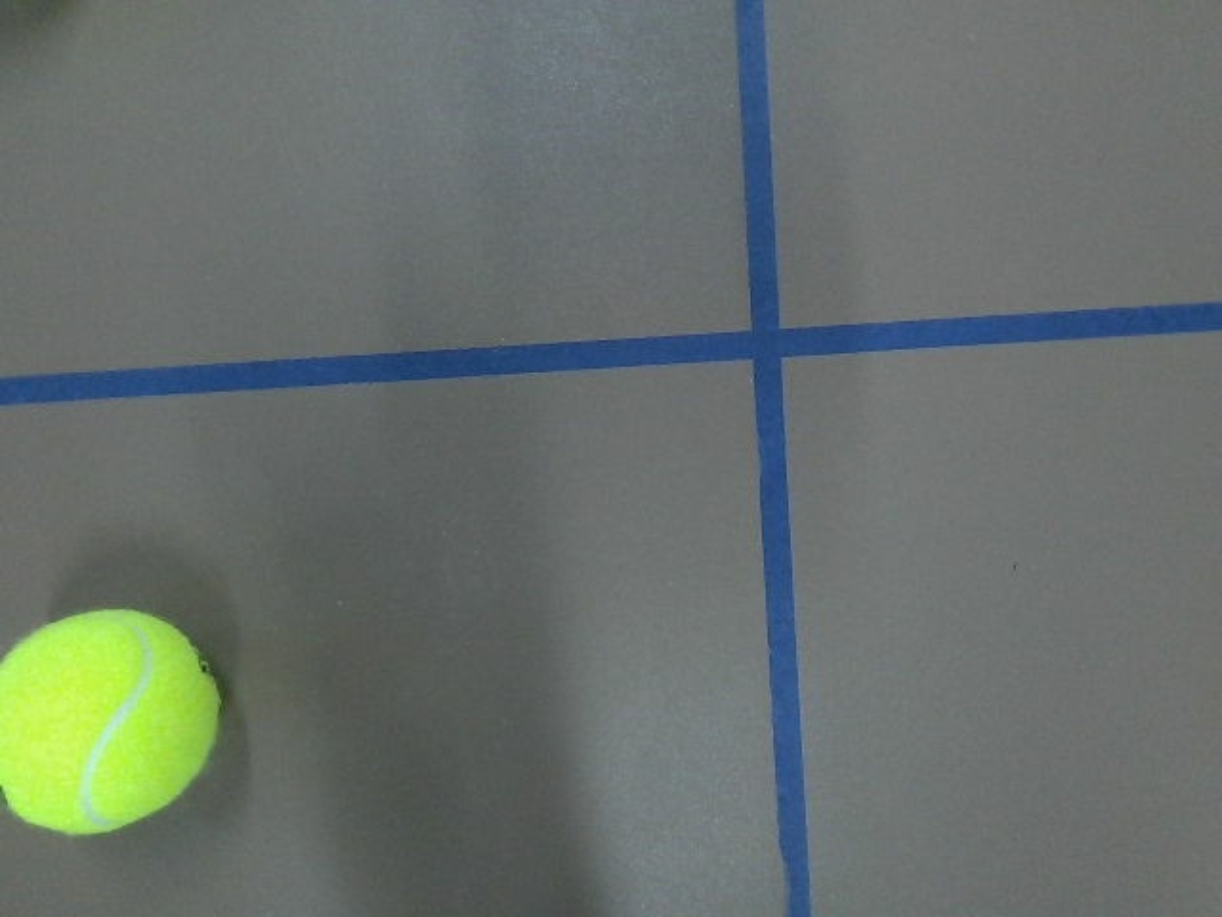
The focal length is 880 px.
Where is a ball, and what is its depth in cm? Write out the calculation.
Pixel: (107, 696)
Edges: (109, 610), (109, 830)
Size in the image = 830 - 610 = 220 px
True size ≈ 6.7 cm
Distance from the camera = focal length × true size / size in the image = 880 × 6.7 / 220 = 26.8 cm
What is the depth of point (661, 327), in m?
0.316
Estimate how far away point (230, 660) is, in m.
0.320
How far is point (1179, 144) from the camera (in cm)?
31.3
